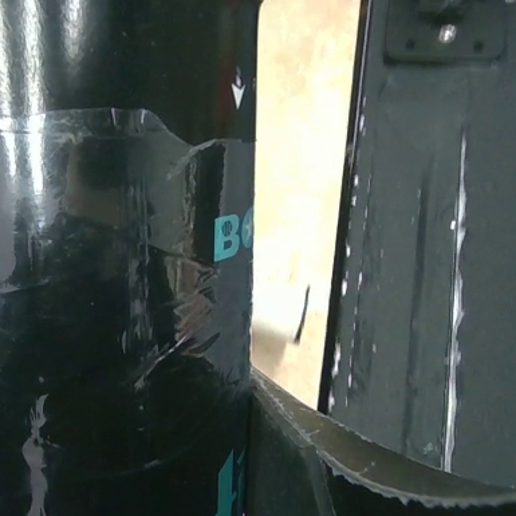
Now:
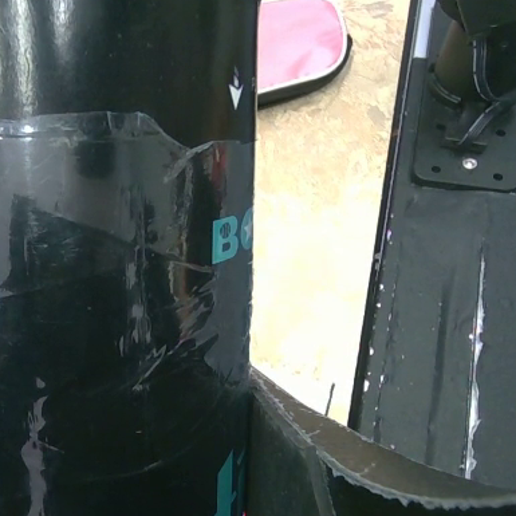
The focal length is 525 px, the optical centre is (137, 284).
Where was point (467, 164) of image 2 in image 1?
[444, 36]
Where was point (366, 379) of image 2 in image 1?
[344, 281]
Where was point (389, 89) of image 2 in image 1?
out of view
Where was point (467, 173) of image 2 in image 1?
[444, 46]
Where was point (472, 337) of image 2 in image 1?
[454, 225]
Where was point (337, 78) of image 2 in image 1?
out of view
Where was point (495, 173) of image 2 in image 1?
[475, 43]
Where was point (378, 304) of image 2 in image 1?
[353, 200]
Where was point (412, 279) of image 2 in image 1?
[388, 169]
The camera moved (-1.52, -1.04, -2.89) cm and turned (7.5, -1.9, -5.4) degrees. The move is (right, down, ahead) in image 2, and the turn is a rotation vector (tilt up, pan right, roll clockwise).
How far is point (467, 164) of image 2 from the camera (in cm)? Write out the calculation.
Same point in image 1: (444, 36)
Lens distortion: too large to triangulate
Depth ≈ 37.7 cm
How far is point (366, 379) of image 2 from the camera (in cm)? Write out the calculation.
Same point in image 1: (344, 281)
Lens distortion: small
Without the rotation = (344, 281) rotated by (-7.5, 1.9, 5.4) degrees = (363, 371)
Parallax in y = 371 - 379 = -8 px, too small to triangulate
Depth ≈ 33.6 cm
